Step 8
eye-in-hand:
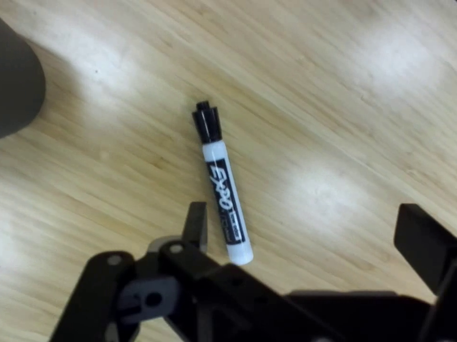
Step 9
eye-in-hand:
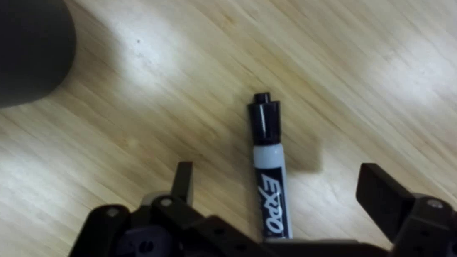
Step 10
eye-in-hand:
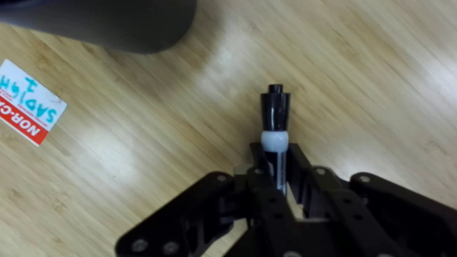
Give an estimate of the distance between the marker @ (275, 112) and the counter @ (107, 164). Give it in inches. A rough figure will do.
5 inches
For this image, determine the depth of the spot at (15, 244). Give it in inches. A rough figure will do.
8 inches
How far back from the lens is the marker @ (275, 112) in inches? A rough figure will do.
6 inches
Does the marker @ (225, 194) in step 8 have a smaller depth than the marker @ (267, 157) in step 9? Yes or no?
No
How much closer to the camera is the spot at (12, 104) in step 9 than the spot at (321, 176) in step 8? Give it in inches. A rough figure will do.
6 inches
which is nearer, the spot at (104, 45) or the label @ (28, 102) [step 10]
The spot at (104, 45)
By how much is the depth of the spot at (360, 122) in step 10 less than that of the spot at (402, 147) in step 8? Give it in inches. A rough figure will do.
4 inches
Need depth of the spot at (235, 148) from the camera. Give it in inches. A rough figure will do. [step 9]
7 inches
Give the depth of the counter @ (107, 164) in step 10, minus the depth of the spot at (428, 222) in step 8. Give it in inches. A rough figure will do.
2 inches
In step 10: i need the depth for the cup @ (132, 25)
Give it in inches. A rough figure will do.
4 inches
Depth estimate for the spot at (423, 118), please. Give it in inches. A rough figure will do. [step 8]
11 inches
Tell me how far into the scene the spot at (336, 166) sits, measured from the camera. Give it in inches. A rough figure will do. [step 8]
11 inches
